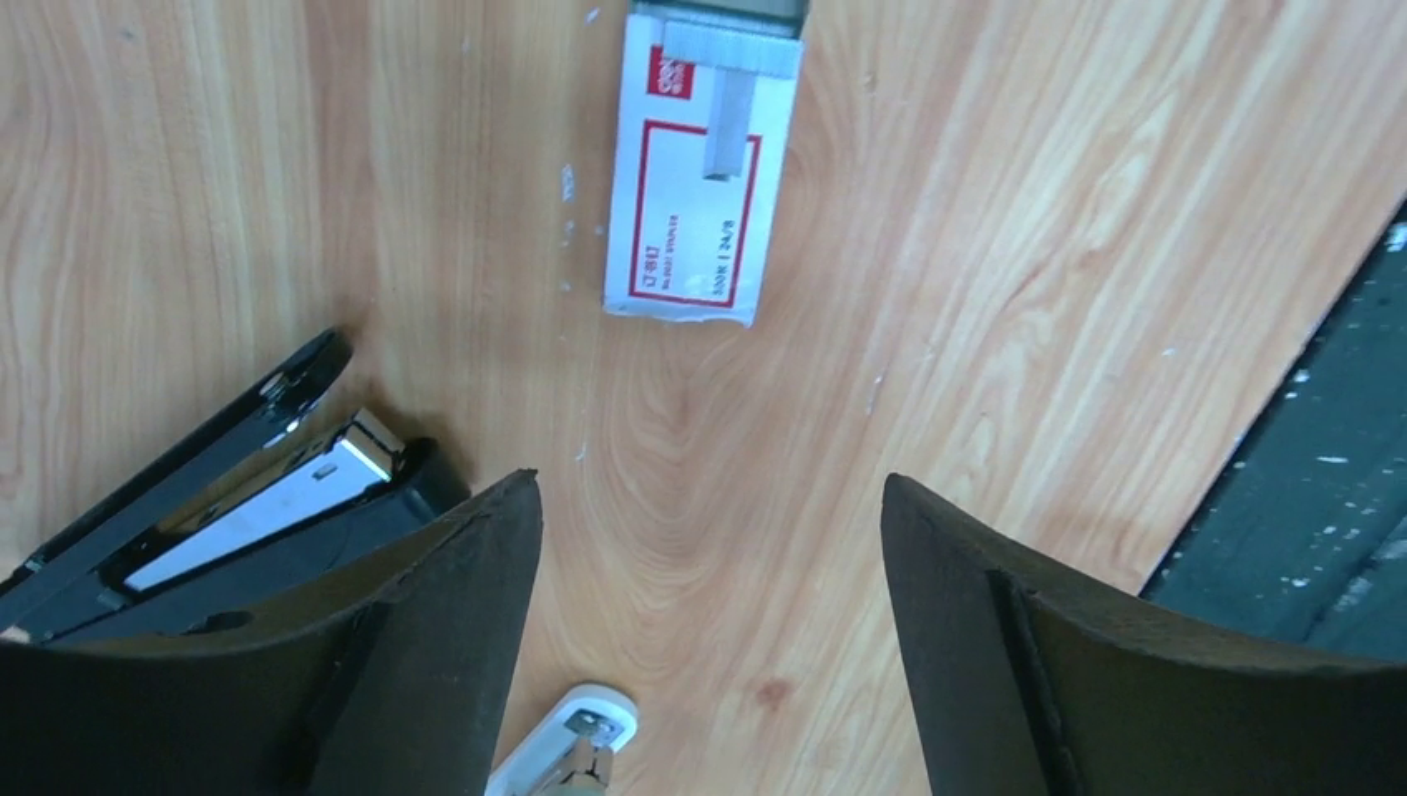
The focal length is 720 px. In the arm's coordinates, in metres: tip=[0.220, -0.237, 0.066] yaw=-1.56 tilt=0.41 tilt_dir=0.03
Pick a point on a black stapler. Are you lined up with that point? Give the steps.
Black stapler: at (163, 559)
Spot straight below the gripper: (712, 366)
Error right in the image ≈ -0.158 m
Error up in the image ≈ -0.052 m
Image right, in the arm's axes = (cos(yaw), sin(yaw)) = (cos(-1.56), sin(-1.56)) = (0.011, -1.000)
Image up, in the arm's axes = (-sin(yaw), cos(yaw)) = (1.000, 0.011)
Move = error right * image right + error up * image up = -0.158 * (0.011, -1.000) + (-0.052) * (1.000, 0.011) = (-0.054, 0.157) m
New position = tip + move = (0.220, -0.237) + (-0.054, 0.157) = (0.166, -0.080) m
Length of the move = sqrt((-0.054)^2 + 0.157^2) = 0.166 m
Lined up (within 0.02 m)? 0.166 >= 0.02, so no
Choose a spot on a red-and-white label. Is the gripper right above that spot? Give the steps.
Red-and-white label: at (691, 223)
Spot straight below the gripper: (712, 366)
Error right in the image ≈ -0.007 m
Error up in the image ≈ 0.043 m
Image right, in the arm's axes = (cos(yaw), sin(yaw)) = (cos(-1.56), sin(-1.56)) = (0.011, -1.000)
Image up, in the arm's axes = (-sin(yaw), cos(yaw)) = (1.000, 0.011)
Move = error right * image right + error up * image up = -0.007 * (0.011, -1.000) + 0.043 * (1.000, 0.011) = (0.043, 0.007) m
New position = tip + move = (0.220, -0.237) + (0.043, 0.007) = (0.263, -0.230) m
Length of the move = sqrt(0.043^2 + 0.007^2) = 0.044 m
Lined up (within 0.02 m)? 0.044 >= 0.02, so no
